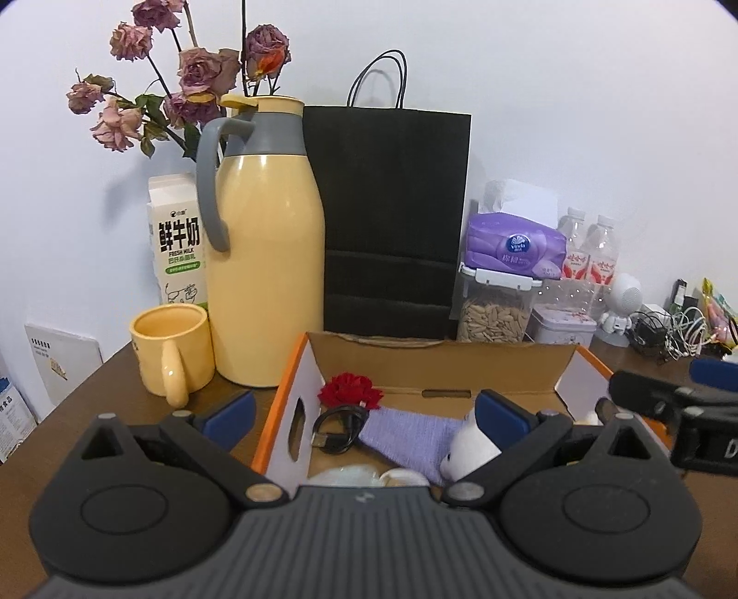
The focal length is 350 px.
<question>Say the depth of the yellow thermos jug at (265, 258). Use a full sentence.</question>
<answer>The camera is separated from the yellow thermos jug at (265, 258) by 32.3 cm.</answer>
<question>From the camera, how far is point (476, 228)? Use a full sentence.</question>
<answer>Point (476, 228) lies at roughly 42.4 cm from the camera.</answer>
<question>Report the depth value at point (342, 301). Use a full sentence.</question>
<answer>From the lens, point (342, 301) is about 48.6 cm away.</answer>
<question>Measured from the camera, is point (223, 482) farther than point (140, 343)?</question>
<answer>No.</answer>
